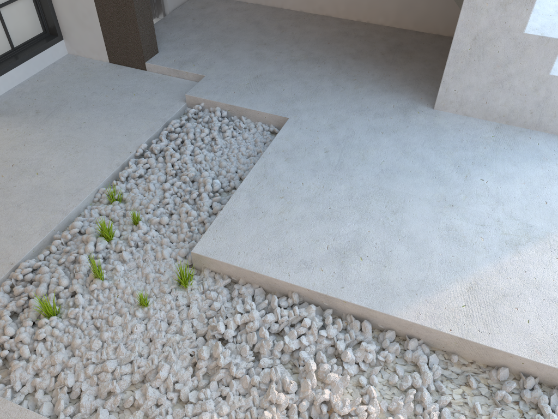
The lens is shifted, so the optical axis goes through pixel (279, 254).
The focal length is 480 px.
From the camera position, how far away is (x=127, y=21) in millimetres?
3161

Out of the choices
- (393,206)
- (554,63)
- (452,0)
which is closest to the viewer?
(393,206)

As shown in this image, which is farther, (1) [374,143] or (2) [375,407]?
(1) [374,143]

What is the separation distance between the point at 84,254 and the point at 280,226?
2.92ft

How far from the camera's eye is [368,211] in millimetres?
2306

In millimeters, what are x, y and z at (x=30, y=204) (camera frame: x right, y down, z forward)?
(-1237, -252, 2392)

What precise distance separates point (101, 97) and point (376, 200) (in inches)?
76.4

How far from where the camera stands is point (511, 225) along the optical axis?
225 centimetres

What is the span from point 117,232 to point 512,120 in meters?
2.31

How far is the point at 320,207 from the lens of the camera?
232cm

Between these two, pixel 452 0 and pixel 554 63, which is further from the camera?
pixel 452 0

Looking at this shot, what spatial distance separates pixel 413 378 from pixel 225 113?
1971 mm

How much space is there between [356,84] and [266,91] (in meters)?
0.60

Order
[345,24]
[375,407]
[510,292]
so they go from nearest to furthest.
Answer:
1. [375,407]
2. [510,292]
3. [345,24]

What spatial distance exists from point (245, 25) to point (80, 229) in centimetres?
234

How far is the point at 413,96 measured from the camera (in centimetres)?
307

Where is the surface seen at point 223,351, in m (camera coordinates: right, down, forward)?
(-0.21, 0.37, 1.86)

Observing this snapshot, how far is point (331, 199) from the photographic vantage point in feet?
7.74

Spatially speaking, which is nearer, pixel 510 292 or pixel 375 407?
pixel 375 407

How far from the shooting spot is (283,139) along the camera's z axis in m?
2.71

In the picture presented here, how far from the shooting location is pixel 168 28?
3.74 metres

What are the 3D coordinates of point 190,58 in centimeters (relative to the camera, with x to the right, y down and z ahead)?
(-62, -138, 338)

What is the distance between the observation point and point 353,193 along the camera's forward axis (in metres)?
2.39
